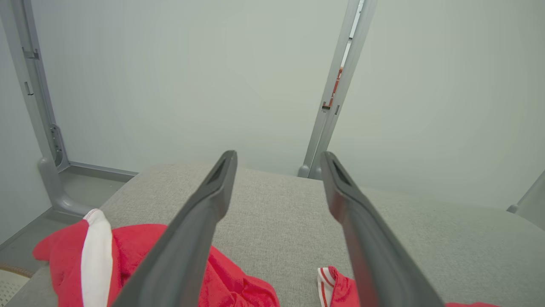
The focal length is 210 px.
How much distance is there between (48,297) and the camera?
0.723 ft

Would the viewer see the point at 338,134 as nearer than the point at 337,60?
No

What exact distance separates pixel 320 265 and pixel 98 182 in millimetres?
953

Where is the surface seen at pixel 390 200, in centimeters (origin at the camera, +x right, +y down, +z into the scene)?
(28.9, 13.0, 49.5)

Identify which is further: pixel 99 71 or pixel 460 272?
pixel 99 71

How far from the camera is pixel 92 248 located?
0.775 ft

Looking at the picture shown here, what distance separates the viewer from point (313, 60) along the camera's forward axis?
0.658 meters

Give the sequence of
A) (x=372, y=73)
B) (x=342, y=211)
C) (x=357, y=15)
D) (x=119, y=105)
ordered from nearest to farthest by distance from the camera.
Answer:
(x=342, y=211) < (x=357, y=15) < (x=372, y=73) < (x=119, y=105)

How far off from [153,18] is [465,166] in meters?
1.229

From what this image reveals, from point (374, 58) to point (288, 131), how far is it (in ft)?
1.194

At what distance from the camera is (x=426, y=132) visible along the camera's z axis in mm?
740

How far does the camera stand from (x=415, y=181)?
83.0cm

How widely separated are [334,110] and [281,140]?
8.57 inches

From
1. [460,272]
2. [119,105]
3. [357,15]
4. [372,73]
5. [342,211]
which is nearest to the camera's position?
[342,211]

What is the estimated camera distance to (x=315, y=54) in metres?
0.651

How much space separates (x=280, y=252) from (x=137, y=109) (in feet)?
2.366

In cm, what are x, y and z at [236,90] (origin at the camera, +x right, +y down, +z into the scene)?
(-11.6, -19.2, 70.5)

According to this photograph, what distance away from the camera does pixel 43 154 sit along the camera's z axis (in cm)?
57.5

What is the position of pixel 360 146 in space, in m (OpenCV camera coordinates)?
(0.338, -0.003, 0.778)

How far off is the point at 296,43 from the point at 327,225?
1.746 feet

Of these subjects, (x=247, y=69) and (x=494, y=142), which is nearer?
(x=247, y=69)

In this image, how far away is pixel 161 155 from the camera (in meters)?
0.823

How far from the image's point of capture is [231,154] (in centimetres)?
9.9
